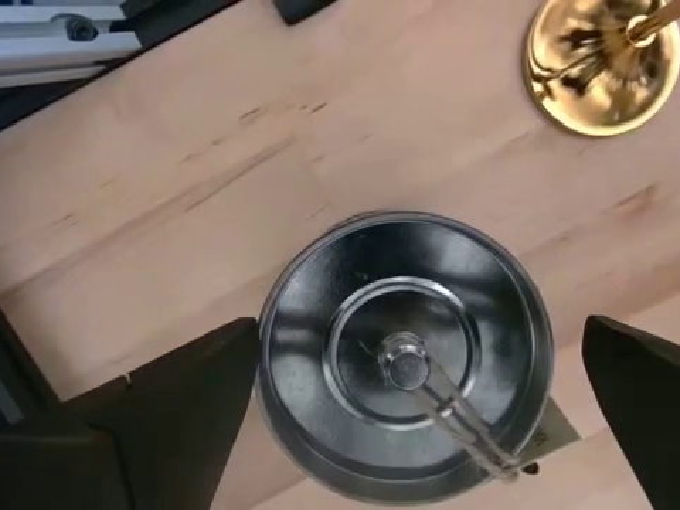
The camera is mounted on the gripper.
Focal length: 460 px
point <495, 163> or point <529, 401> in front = point <529, 401>
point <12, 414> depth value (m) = 0.194
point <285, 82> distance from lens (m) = 0.194
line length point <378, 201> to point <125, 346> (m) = 0.126
